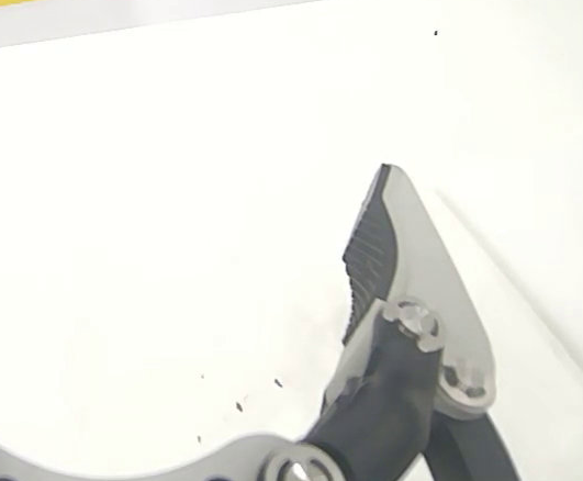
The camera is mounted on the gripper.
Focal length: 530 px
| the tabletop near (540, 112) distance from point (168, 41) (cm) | 28.9 |
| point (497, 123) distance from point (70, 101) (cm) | 31.7 |
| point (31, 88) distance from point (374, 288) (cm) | 39.4 |
